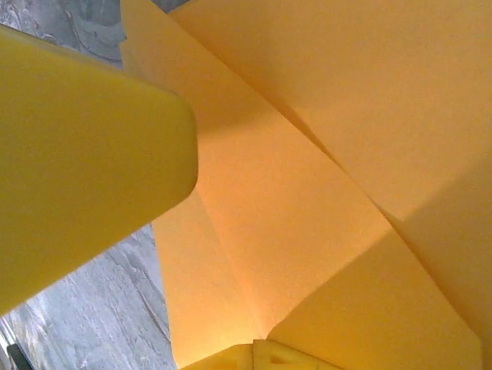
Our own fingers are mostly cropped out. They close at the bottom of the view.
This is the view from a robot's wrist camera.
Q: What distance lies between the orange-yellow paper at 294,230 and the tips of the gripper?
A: 1.5 inches
